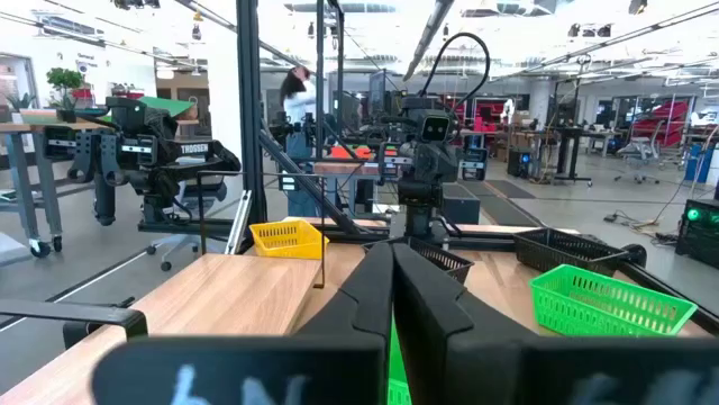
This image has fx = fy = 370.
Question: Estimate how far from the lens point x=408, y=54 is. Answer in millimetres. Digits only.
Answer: 4380

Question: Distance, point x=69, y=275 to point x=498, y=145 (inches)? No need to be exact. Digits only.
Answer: 199

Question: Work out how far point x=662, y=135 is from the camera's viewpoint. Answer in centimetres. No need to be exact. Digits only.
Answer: 464

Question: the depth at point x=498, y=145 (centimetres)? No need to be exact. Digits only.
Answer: 522

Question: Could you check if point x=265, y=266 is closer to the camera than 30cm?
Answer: no

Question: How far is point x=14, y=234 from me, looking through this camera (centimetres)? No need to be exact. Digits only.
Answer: 281

